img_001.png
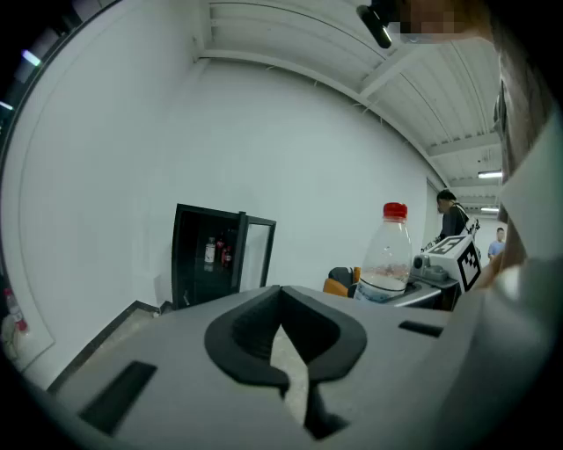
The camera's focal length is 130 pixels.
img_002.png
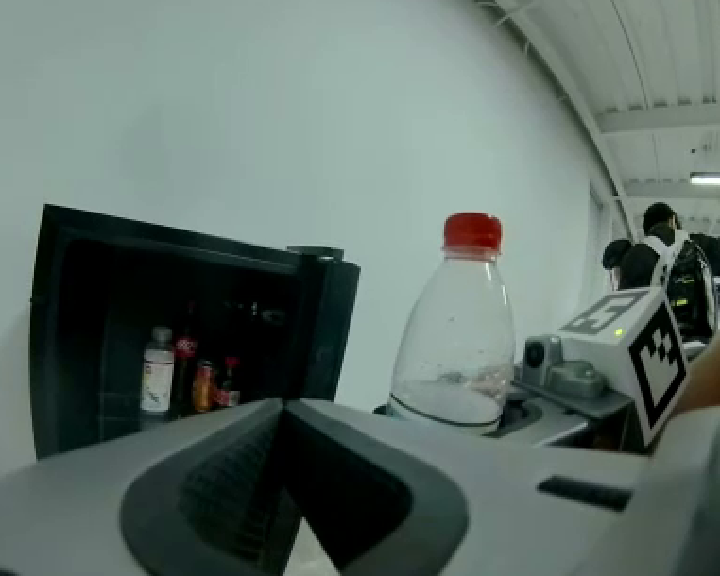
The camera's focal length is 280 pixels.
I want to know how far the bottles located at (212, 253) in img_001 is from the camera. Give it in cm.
Looks like 83.5 cm.
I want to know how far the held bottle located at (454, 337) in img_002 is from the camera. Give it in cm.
Looks like 14.4 cm.
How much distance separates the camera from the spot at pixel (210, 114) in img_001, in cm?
The spot at pixel (210, 114) in img_001 sits about 87.5 cm away.
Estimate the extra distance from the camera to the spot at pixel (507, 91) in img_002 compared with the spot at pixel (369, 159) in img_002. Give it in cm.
Around 55.1 cm deeper.
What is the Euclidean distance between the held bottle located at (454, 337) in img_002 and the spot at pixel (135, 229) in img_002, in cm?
I get 32.3 cm.
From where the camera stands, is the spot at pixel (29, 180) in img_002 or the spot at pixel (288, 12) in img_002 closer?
The spot at pixel (29, 180) in img_002, it seems.
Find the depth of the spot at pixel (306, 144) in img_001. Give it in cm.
112.8 cm.
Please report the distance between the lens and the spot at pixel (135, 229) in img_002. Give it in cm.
It's 24.7 cm away.
